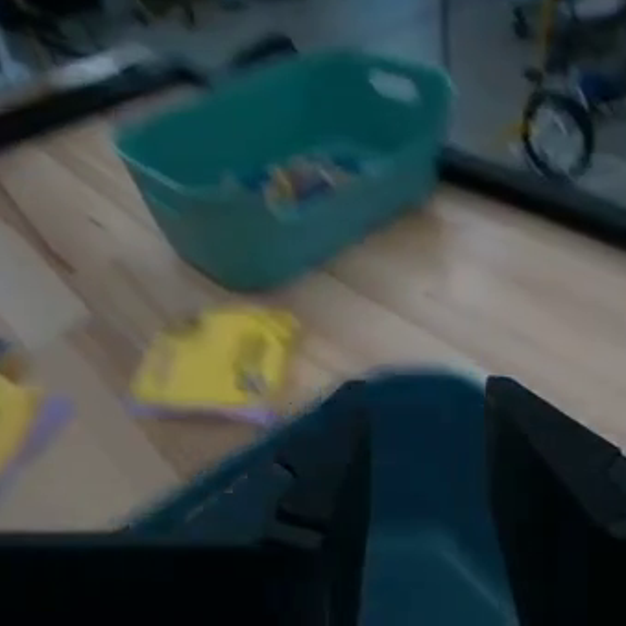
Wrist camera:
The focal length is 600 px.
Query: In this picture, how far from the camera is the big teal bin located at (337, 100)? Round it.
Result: 0.48 m.
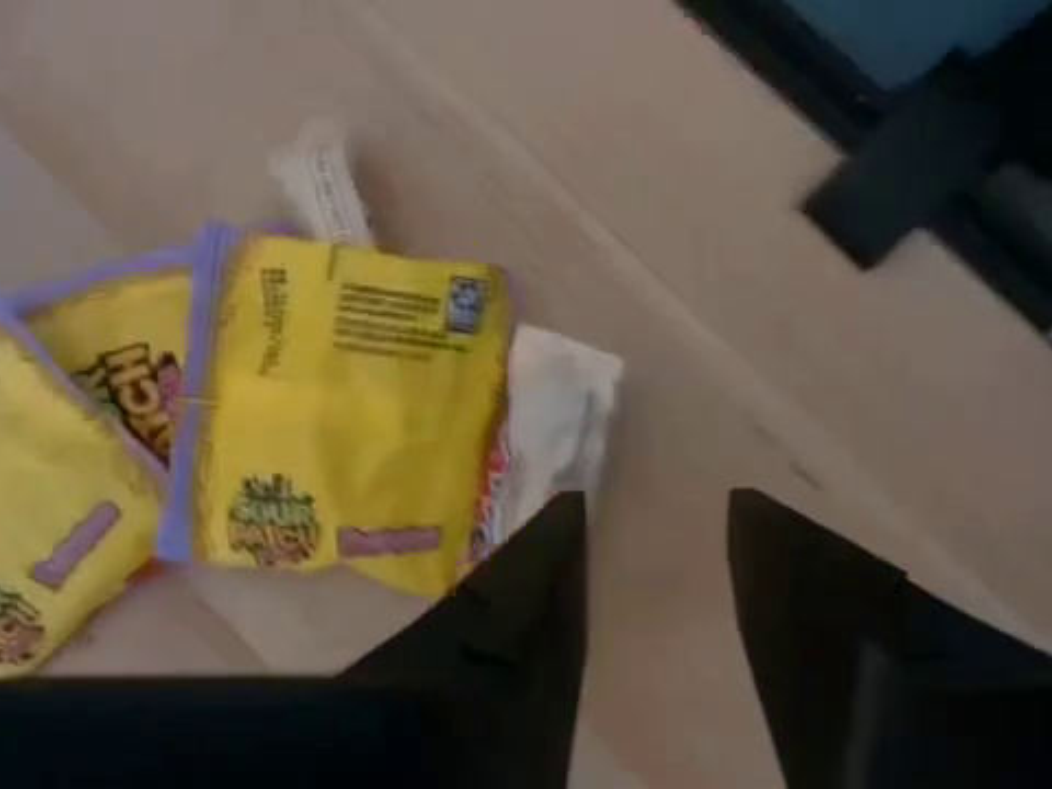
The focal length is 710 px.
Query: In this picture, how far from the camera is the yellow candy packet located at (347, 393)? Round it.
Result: 0.16 m.
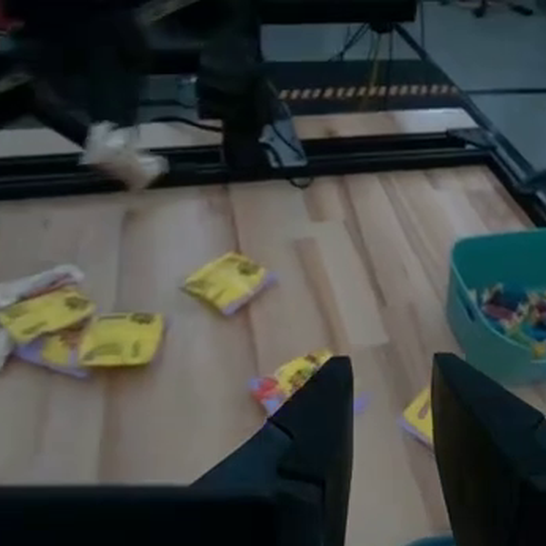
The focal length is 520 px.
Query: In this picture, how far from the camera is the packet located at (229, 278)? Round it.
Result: 0.55 m.
